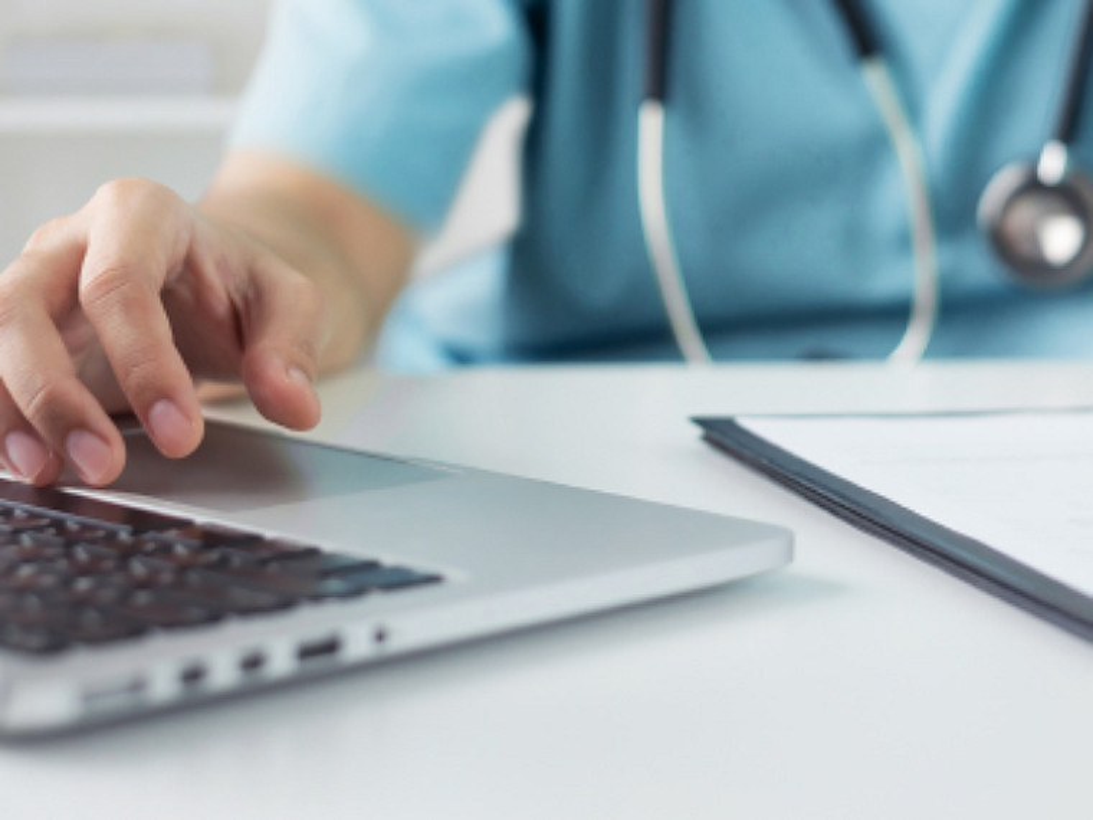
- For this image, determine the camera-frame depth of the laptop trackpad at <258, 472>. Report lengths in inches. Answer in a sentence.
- In this image, the depth of the laptop trackpad at <258, 472> is roughly 21.2 inches.
